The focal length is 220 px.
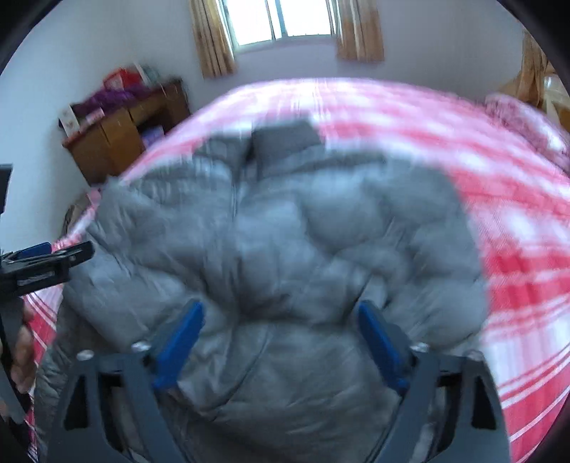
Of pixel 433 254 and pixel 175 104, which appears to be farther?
pixel 175 104

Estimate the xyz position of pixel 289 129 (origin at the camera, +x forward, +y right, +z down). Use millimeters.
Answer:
(278, 17, -161)

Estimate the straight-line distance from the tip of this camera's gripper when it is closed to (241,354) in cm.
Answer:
4.4

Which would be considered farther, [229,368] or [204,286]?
[204,286]

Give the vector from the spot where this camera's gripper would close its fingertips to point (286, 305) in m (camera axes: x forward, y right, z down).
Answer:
(0.017, 0.005, 0.006)

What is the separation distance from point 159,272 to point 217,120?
21.39 inches

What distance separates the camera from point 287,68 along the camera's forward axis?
1.45 meters

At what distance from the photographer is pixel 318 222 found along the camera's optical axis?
184 millimetres

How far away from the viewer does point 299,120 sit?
283 millimetres

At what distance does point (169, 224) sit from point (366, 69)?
6.617 ft

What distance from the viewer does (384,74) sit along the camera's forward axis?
128.2 centimetres

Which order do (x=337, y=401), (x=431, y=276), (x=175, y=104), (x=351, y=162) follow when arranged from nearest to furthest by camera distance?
1. (x=337, y=401)
2. (x=431, y=276)
3. (x=351, y=162)
4. (x=175, y=104)

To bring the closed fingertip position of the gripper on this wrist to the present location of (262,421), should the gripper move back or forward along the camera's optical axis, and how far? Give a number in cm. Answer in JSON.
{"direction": "back", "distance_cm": 3.1}

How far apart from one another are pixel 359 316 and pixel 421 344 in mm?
38

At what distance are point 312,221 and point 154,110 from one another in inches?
76.16

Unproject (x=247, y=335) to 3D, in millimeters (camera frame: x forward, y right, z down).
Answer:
(140, -21, 62)

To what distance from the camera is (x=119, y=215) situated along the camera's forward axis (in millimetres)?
211

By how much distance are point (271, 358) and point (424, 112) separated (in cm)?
71.8

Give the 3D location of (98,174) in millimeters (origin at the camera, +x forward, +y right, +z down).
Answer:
(1211, -1381, -537)

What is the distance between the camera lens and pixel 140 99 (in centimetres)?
117.6

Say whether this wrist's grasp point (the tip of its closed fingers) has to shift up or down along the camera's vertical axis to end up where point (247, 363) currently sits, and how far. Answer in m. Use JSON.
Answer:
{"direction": "down", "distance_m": 0.040}

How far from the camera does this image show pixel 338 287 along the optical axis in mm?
142

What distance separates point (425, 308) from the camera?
0.11 metres

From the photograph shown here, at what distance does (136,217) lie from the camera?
215 mm

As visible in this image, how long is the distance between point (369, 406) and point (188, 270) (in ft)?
0.56

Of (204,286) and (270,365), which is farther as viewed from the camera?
(204,286)

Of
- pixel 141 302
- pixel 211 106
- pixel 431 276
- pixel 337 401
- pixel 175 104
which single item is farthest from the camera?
pixel 175 104
